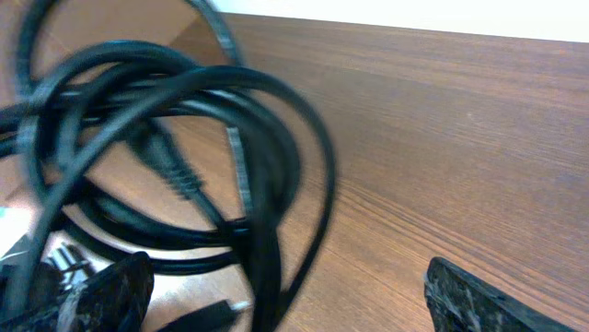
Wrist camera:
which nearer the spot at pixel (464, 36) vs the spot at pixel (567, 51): spot at pixel (567, 51)
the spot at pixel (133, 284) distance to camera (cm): 8.1
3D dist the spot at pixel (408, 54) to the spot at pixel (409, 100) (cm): 12.4
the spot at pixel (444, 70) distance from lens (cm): 52.9
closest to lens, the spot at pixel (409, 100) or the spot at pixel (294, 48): spot at pixel (409, 100)
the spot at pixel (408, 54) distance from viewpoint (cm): 58.2
